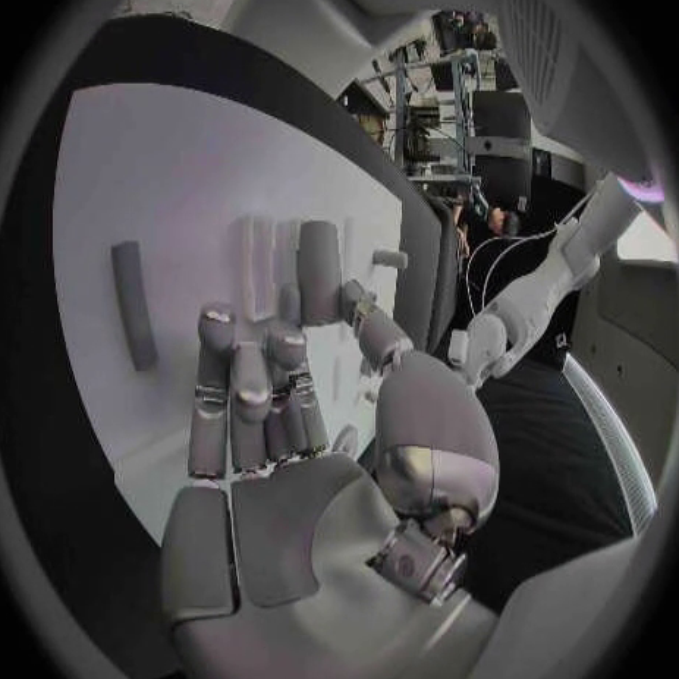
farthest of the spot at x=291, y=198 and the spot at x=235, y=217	The spot at x=291, y=198
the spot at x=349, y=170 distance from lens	0.18 m
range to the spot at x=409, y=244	0.36 m
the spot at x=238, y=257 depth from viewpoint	0.11 m
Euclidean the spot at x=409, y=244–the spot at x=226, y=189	0.34 m
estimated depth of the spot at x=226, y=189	0.09 m
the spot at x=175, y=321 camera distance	0.09 m
